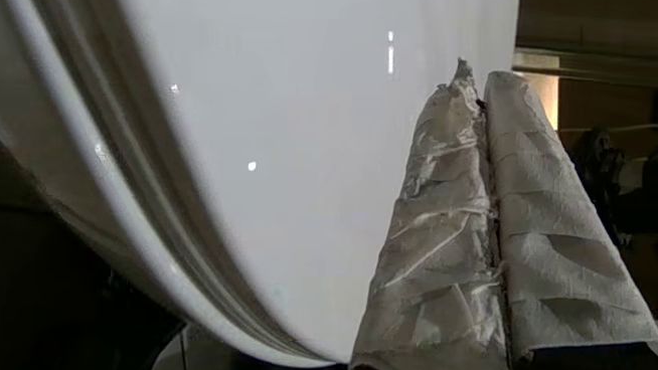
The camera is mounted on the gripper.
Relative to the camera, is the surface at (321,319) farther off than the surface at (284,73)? yes
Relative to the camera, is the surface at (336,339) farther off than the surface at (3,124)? yes
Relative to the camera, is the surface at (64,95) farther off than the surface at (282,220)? no
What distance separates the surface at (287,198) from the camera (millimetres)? about 289 millimeters
